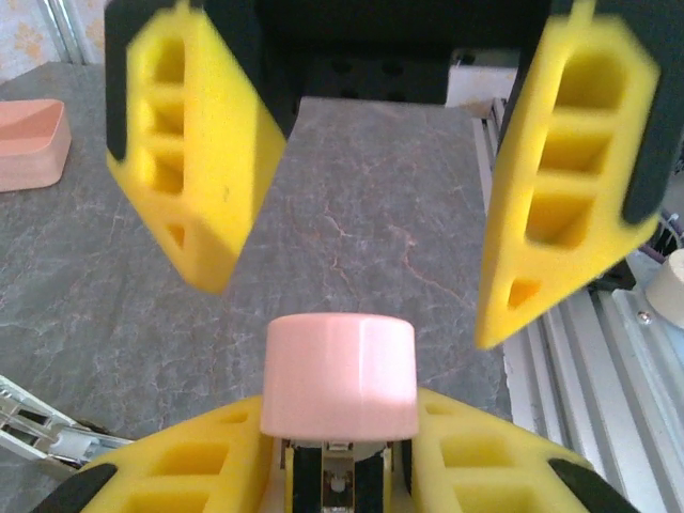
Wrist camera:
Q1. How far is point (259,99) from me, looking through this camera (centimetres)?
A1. 11.8

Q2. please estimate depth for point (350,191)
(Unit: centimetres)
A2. 46.0

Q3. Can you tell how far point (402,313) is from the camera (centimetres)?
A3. 33.7

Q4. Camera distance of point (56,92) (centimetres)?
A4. 61.8

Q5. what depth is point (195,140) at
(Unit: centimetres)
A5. 9.3

